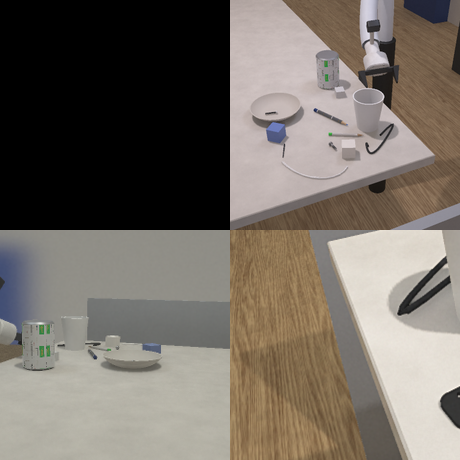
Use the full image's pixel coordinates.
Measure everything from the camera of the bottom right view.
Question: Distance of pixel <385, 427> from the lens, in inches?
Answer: 40.9 in, roughly.

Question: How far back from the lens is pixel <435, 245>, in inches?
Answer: I'd estimate 14.9 in.

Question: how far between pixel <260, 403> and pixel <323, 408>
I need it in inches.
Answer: The distance is about 8.9 in.

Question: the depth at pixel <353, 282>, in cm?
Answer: I'd say 35.3 cm.

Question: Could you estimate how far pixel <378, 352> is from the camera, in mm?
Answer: 277 mm, roughly.

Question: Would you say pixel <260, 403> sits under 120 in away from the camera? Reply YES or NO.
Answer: YES.

